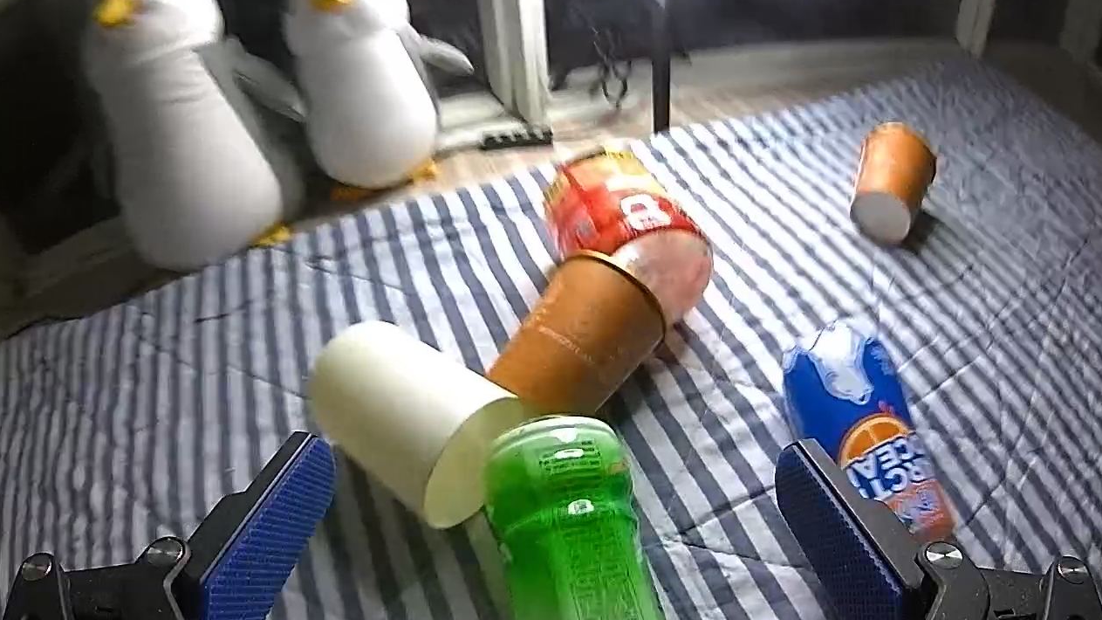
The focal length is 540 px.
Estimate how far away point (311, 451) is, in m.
0.104
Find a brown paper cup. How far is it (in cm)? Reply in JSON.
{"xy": [594, 324], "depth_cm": 27.0}
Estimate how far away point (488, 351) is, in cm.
33.5
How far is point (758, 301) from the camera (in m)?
0.351
